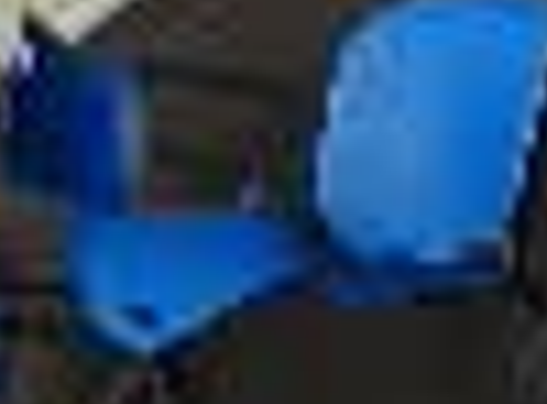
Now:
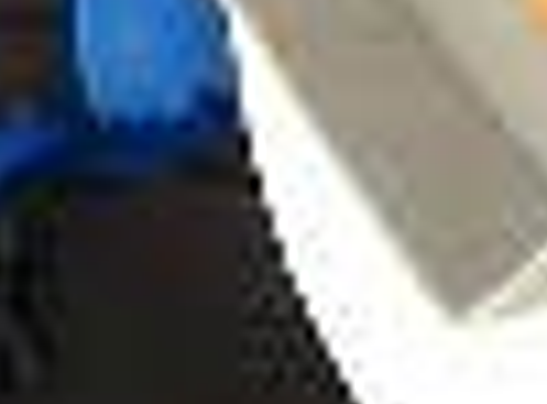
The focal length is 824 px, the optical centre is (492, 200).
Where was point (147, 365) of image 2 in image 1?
out of view
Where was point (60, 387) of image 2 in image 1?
out of view
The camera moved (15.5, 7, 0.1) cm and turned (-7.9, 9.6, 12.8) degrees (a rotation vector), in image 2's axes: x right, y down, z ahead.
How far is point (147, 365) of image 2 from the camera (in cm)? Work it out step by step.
Same point in image 1: out of view, so can't triangulate
Depth ≈ 196.4 cm
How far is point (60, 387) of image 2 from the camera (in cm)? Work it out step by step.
Same point in image 1: out of view, so can't triangulate
Depth ≈ 220.1 cm
